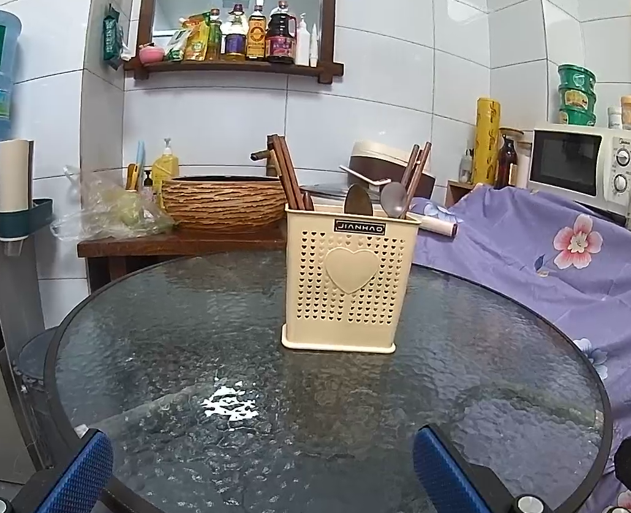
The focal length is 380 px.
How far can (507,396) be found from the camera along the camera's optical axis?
361 mm

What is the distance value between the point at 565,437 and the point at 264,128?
1305 mm

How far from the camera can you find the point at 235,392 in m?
0.327

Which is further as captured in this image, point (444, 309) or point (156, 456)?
point (444, 309)

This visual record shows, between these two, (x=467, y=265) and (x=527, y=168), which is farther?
(x=527, y=168)

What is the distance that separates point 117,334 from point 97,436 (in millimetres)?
376

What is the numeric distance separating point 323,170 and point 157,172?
60.9 centimetres

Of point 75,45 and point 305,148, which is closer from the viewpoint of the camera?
point 75,45

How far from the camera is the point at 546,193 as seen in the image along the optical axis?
106.3cm

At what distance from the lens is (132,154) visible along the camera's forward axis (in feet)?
4.078

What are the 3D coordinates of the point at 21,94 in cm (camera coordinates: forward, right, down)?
(75.0, -78.9, -51.0)

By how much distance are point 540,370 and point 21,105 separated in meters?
1.298

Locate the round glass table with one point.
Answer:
(155, 338)

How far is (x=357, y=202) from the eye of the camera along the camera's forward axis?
0.409 metres

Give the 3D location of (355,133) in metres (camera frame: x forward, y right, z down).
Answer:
(1.410, 0.161, -0.479)

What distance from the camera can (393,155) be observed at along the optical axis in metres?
1.234

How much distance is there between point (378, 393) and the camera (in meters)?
0.352

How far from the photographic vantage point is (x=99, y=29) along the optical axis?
2.739 ft
